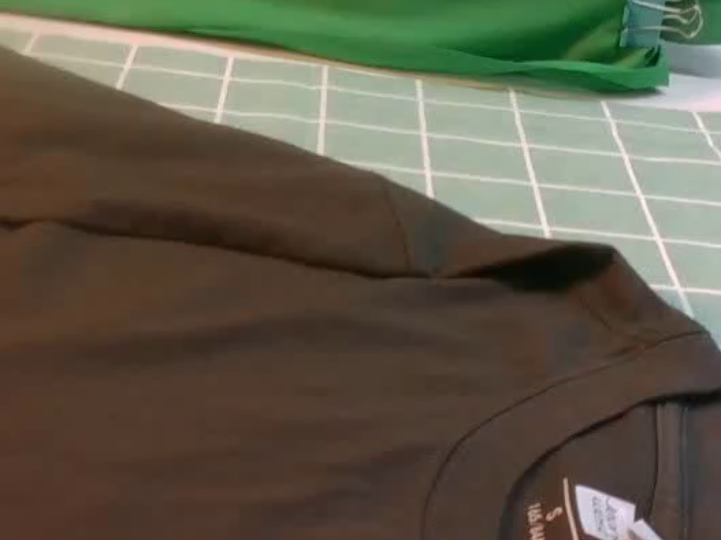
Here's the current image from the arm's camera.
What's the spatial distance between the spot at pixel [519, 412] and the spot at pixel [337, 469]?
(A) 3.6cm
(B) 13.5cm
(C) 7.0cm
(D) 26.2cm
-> (C) 7.0cm
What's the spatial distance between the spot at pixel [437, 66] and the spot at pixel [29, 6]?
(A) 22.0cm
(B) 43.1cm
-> (A) 22.0cm
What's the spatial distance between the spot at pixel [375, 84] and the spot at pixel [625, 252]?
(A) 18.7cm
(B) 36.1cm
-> (A) 18.7cm
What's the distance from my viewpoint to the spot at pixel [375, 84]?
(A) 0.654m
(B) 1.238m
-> (A) 0.654m
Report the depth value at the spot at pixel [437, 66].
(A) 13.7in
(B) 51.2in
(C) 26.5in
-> (C) 26.5in
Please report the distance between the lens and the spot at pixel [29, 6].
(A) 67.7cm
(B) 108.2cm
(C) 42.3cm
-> (A) 67.7cm
